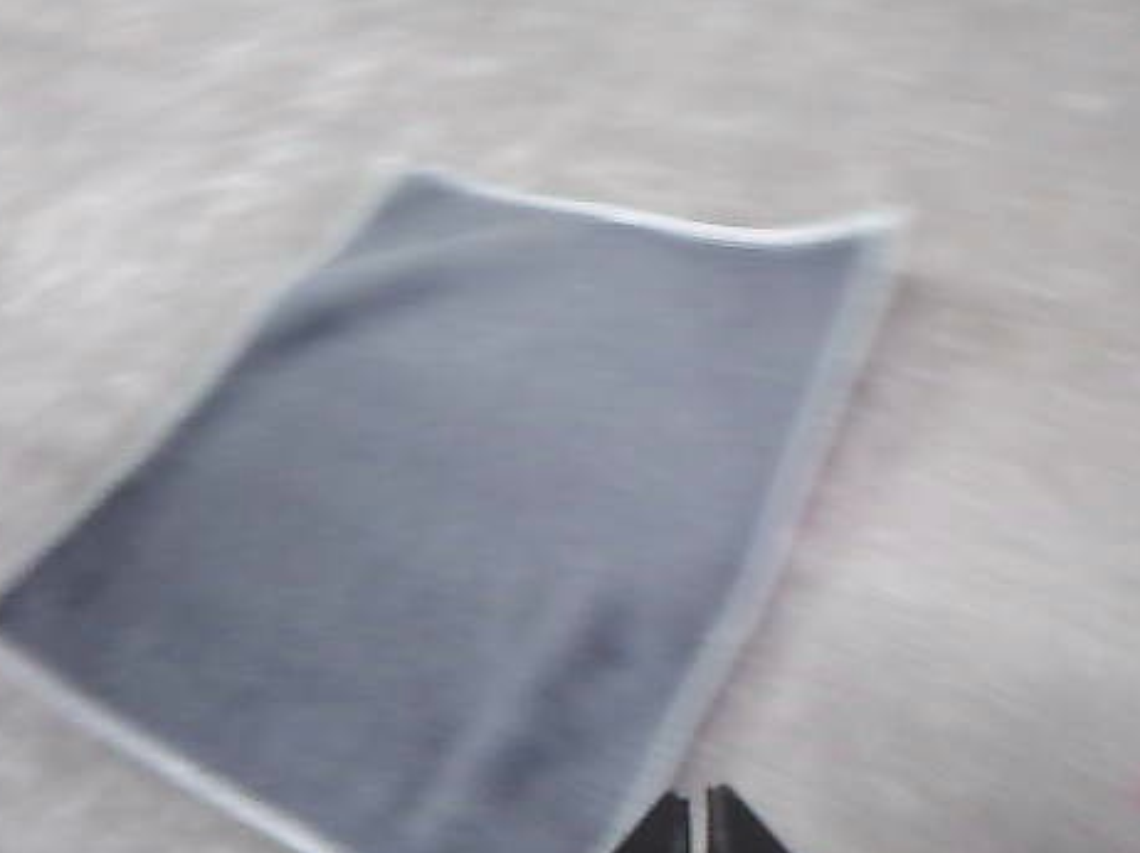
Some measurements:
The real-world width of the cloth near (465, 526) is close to twenty-six centimetres.
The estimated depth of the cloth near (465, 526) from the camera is thirty-five centimetres.
